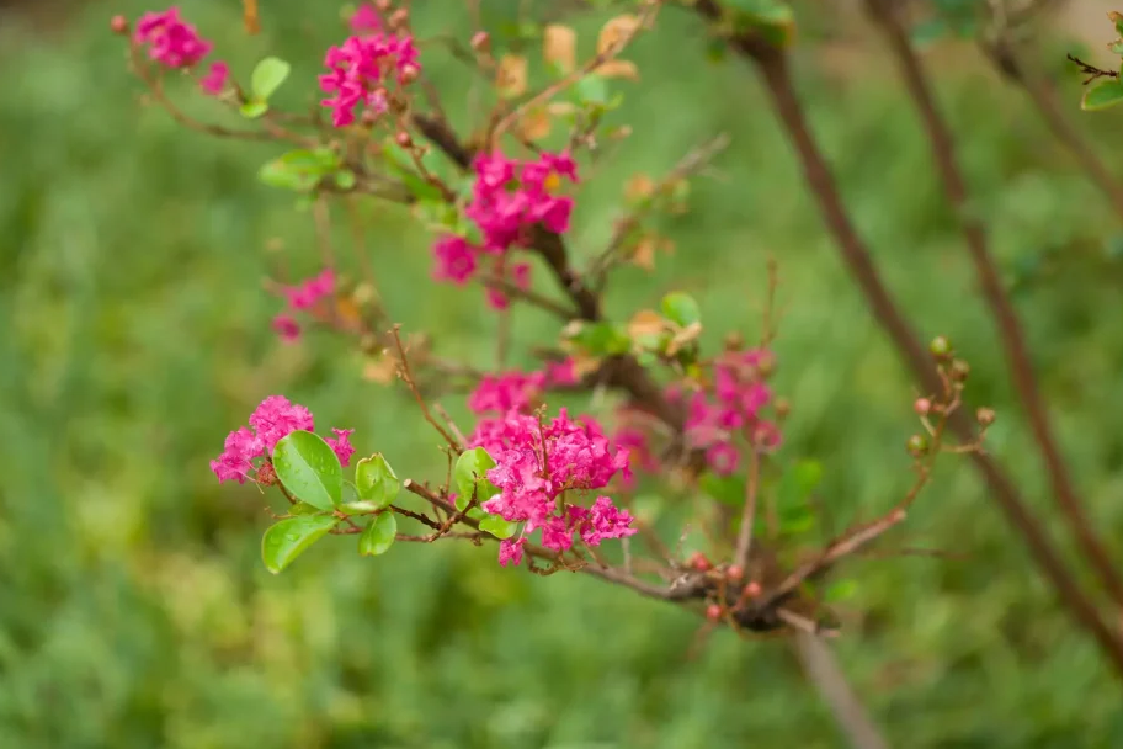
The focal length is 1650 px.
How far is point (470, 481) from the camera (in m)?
0.752
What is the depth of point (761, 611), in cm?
90.6
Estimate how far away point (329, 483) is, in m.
0.731
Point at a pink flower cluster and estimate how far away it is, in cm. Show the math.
Position in the image: (552, 481)
Edge pixels: (487, 419), (621, 537)
Span in the image = sqrt((621 - 487)^2 + (537 - 419)^2) = 179 px
True span ≈ 8.2 cm
Distance = focal length * true span / span in the image = 1650 * 8.2 / 179 = 75.6 cm
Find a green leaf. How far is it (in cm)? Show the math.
Position in the image: (308, 469)
Edge pixels: (286, 436), (335, 506)
Span in the image = sqrt((335 - 286)^2 + (506 - 436)^2) = 85 px
True span ≈ 3.8 cm
Distance = focal length * true span / span in the image = 1650 * 3.8 / 85 = 73.8 cm
